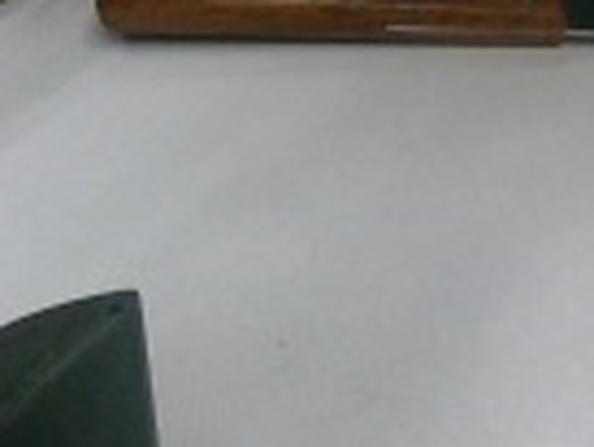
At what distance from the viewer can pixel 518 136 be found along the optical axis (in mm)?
193

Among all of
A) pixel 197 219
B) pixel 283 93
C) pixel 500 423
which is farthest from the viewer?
pixel 283 93

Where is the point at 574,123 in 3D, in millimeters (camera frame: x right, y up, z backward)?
(59, 22, -195)

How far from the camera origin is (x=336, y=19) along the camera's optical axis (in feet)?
0.676

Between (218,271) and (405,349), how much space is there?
36mm

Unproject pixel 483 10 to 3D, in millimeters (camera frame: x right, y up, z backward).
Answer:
(41, 47, -205)

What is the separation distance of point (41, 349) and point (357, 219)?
10.4 centimetres

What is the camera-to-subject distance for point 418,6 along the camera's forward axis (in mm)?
205

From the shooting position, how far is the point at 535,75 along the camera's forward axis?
20.5 cm

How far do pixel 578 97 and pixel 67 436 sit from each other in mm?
151

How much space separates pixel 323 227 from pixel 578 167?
0.054 m

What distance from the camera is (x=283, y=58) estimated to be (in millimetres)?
211

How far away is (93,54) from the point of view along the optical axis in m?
0.213

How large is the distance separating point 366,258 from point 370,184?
19 mm

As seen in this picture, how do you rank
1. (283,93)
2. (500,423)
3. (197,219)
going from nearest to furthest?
(500,423) → (197,219) → (283,93)

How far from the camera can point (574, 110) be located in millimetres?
198

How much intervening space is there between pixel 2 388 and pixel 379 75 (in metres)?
0.143

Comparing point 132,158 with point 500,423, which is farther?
point 132,158

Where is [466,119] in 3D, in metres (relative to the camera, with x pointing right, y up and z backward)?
(0.036, 0.022, -0.197)

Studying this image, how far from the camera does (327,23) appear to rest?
20.7 cm

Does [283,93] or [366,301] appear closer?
[366,301]

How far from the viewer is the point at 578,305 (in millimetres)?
164

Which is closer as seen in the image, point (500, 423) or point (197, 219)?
point (500, 423)
